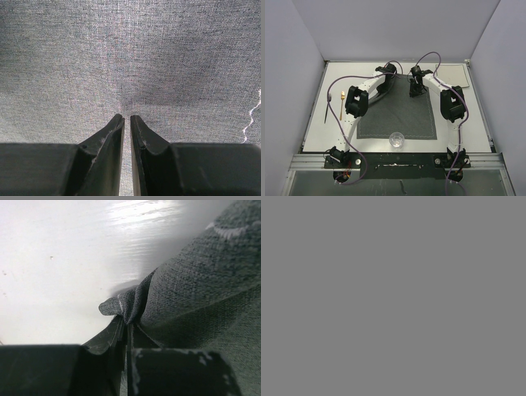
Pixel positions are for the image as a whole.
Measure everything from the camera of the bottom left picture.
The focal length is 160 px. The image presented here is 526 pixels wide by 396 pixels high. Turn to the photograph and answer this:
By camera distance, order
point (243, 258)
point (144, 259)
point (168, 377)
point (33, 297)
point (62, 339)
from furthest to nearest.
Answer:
point (62, 339) → point (33, 297) → point (144, 259) → point (243, 258) → point (168, 377)

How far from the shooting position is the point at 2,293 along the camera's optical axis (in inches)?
7.82

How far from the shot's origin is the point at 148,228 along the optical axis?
0.343 feet

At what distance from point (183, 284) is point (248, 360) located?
0.10 metres

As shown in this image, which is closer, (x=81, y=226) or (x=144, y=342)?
(x=144, y=342)

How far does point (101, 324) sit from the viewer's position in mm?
170

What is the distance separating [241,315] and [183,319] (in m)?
0.04

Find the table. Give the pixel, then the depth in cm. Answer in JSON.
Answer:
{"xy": [61, 261], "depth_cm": 14.2}

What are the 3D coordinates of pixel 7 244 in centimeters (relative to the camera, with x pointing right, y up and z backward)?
(-12.0, 5.3, -15.1)

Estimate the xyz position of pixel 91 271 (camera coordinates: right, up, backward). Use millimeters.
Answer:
(-35, 24, -138)

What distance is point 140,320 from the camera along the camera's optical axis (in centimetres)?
12.6

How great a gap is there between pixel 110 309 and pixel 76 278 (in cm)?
4.5

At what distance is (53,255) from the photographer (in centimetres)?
14.1

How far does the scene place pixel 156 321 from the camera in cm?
11.9

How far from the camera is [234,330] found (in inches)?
4.89

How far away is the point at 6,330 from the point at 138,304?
0.24 metres

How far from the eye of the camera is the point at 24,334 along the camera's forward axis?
9.34 inches

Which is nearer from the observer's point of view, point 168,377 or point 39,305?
point 168,377
